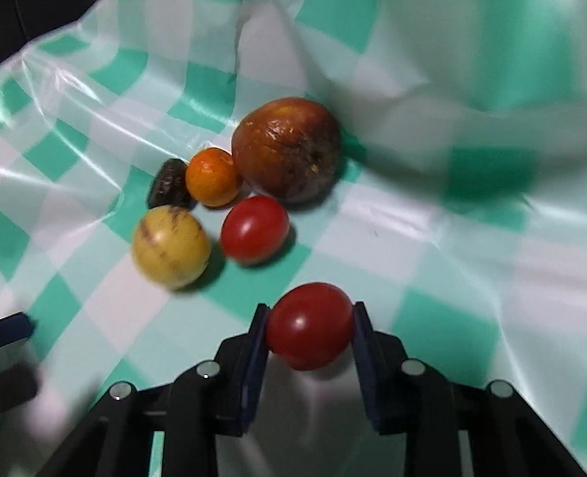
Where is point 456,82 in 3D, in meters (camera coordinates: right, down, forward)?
(0.059, -0.058, 0.087)

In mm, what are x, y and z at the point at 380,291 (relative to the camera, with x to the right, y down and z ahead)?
(45, 27, 148)

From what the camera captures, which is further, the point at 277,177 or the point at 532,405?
the point at 277,177

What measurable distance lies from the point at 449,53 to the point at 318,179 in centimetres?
10.3

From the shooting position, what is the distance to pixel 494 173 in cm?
14.4

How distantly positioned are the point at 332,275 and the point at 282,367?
0.056m

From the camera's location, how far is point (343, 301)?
0.356 ft

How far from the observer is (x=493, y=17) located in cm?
6.2

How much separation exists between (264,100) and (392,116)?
0.109 m

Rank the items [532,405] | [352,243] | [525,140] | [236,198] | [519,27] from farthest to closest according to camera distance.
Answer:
[236,198] → [352,243] → [525,140] → [532,405] → [519,27]

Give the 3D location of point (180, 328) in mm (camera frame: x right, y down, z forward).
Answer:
(-61, 48, 147)

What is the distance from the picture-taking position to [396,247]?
16.3 centimetres

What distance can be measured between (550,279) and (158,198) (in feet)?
0.794

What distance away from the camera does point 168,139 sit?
0.217 m

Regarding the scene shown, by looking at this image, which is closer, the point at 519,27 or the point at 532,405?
the point at 519,27

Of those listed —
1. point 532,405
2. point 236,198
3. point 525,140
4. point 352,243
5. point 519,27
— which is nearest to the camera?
point 519,27

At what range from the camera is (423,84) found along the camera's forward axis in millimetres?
97

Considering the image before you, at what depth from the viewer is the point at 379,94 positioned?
0.120 metres

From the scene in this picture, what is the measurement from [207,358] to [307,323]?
0.066m

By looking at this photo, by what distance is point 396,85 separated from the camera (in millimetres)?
108

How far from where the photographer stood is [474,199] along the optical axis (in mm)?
158

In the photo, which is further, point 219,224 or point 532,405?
point 219,224

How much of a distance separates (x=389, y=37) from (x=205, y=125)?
0.166 metres
